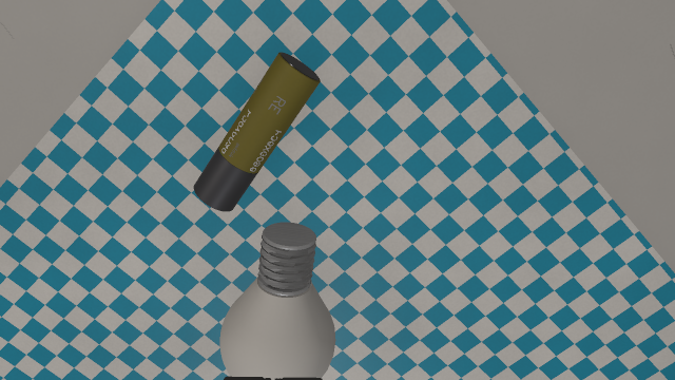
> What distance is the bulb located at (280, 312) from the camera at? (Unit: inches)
Around 6.2 inches.
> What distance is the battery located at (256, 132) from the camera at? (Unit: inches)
Around 6.0 inches.
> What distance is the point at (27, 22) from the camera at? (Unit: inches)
Around 6.2 inches.
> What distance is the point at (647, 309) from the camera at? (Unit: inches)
Around 7.5 inches.
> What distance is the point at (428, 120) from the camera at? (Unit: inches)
Around 6.5 inches.
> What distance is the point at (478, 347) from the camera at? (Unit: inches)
Around 7.8 inches.
